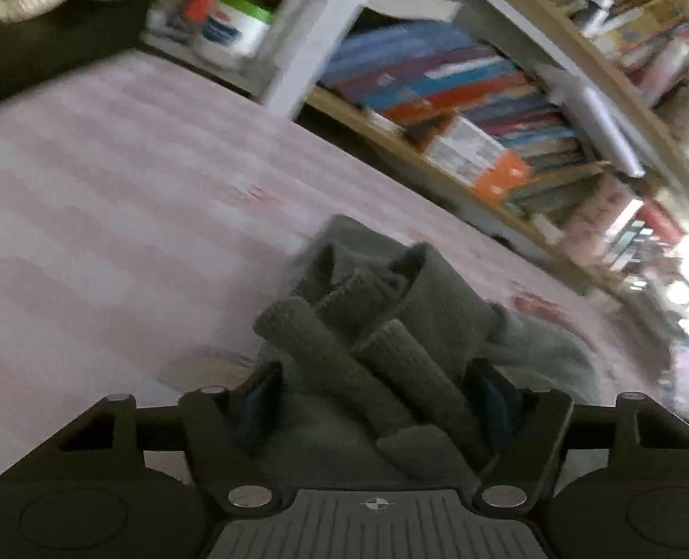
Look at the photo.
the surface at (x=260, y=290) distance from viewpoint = 24.6 cm.
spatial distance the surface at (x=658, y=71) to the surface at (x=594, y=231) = 30.8 cm.
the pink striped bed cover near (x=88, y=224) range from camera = 20.1 cm.
